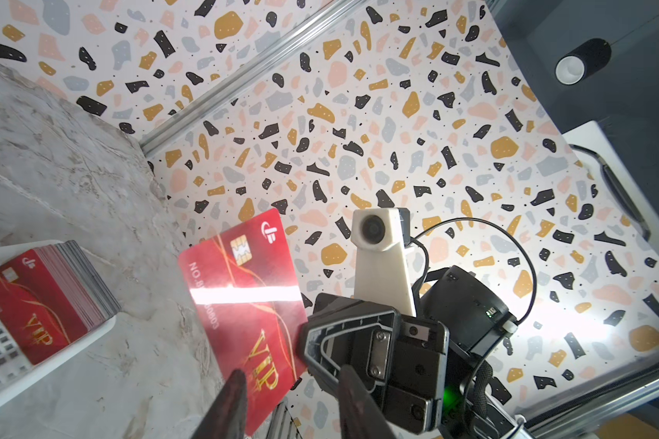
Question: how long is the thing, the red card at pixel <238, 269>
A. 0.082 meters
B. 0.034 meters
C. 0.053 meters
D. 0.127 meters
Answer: A.

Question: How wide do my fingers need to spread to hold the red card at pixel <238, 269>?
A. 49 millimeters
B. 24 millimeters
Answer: A.

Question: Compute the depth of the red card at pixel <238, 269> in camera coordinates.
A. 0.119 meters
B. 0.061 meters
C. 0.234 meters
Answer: A.

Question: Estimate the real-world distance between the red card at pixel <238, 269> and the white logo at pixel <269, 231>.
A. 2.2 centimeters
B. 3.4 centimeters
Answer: A.

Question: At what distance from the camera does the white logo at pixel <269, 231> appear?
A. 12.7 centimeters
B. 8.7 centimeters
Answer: A.

